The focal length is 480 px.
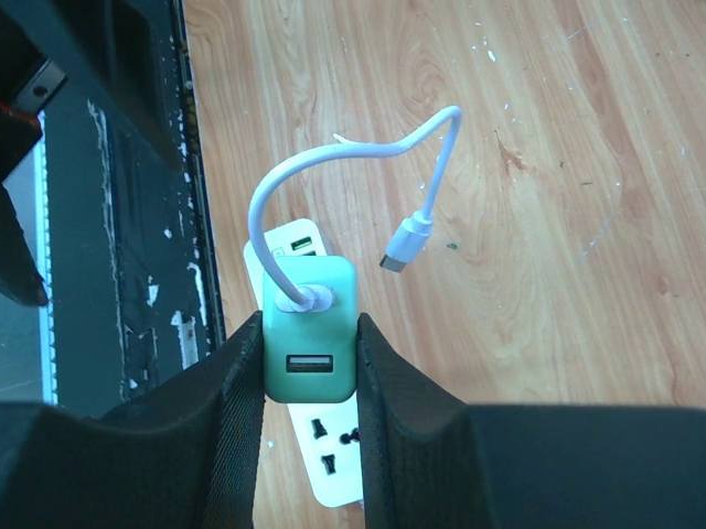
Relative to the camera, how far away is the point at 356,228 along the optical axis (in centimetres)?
30.9

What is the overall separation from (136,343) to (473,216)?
0.783 ft

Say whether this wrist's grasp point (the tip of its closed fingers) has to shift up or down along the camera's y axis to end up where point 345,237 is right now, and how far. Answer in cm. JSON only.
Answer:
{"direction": "up", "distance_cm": 3.6}

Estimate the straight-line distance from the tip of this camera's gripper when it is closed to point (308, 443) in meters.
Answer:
0.135

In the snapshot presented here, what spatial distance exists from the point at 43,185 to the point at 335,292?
0.335 m

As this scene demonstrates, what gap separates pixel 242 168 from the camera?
0.331 meters

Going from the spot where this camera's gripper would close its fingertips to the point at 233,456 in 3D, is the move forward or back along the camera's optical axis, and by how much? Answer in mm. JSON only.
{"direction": "back", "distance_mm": 67}

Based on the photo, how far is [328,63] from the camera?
0.336 metres

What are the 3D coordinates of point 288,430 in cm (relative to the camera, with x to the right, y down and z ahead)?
(-4.0, 10.2, 29.0)

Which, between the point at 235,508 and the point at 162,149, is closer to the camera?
the point at 235,508

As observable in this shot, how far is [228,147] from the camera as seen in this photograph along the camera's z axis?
0.337 metres

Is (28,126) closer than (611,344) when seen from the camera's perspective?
Yes

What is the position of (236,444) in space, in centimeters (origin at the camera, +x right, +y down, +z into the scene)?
(-2.1, 3.3, 8.5)

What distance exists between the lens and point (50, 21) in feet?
0.509

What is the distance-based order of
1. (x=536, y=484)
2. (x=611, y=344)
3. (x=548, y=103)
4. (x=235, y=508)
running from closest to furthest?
(x=536, y=484), (x=235, y=508), (x=611, y=344), (x=548, y=103)

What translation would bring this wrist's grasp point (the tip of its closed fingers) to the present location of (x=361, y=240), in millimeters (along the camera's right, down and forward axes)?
(18, -34, 158)

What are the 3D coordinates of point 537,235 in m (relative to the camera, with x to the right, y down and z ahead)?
(0.110, -0.018, 0.289)

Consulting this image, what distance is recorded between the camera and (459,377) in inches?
11.04

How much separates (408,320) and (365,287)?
0.111 feet

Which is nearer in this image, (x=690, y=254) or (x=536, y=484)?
(x=536, y=484)

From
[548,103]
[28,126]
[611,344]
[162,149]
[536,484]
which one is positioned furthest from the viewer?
[548,103]

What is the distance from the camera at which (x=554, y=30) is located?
0.312 metres

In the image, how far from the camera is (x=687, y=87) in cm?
29.1

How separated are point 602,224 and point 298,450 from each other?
22.6cm

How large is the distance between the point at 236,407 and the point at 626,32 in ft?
1.110

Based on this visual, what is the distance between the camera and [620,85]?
29.8 cm

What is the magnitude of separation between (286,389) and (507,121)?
24.7 centimetres
